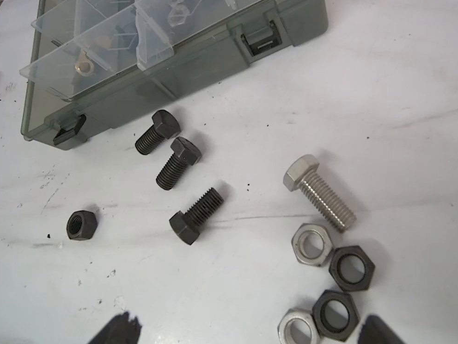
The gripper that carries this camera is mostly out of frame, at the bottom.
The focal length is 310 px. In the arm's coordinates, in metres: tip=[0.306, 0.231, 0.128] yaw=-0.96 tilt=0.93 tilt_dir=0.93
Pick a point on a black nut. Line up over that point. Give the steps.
Black nut: at (335, 315)
Spot straight below the gripper: (308, 312)
Gap right in the image ≈ 0.013 m
Gap up in the image ≈ -0.002 m
Image right, in the arm's axes = (cos(yaw), sin(yaw)) = (cos(-0.96), sin(-0.96)) = (0.574, -0.819)
Image up, in the arm's axes = (-sin(yaw), cos(yaw)) = (0.819, 0.574)
Move = gap right × image right + gap up × image up = 0.013 × (0.574, -0.819) + (-0.002) × (0.819, 0.574) = (0.006, -0.012) m
New position = tip + move = (0.306, 0.231) + (0.006, -0.012) = (0.312, 0.219) m
Length of the move = √(0.006² + (-0.012)²) = 0.013 m
Lined up before moving (within 0.02 m)? 0.013 < 0.02, so yes
